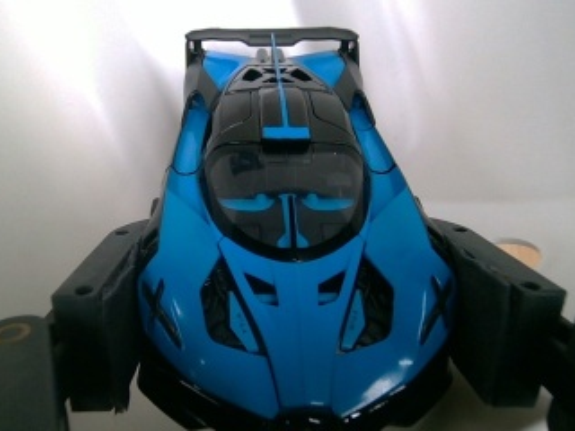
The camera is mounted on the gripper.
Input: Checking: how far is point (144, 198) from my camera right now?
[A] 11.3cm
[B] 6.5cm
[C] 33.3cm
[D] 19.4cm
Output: D
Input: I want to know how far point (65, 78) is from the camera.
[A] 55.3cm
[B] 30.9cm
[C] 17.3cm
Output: C
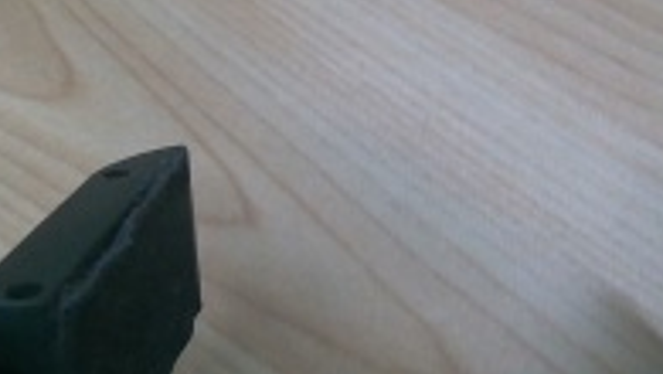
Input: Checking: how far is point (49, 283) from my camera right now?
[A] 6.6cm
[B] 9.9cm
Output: A
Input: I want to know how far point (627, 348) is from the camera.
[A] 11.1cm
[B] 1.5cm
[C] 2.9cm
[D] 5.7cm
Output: A
